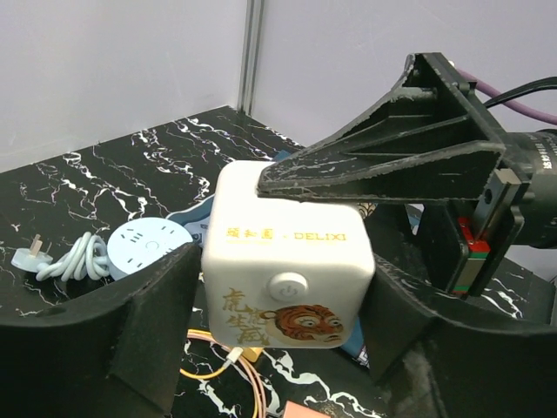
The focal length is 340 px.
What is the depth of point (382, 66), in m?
0.584
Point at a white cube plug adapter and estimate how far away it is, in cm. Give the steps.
Position in the image: (289, 265)
Opposite edges: (203, 252), (372, 257)
Size in the image = √((372 - 203)² + (257 - 252)²) = 169 px
Real size ≈ 5.4 cm
Distance from the camera = focal length · real size / size in the image = 340 · 5.4 / 169 = 10.9 cm
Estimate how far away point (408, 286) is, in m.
0.101
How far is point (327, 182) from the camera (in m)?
0.120
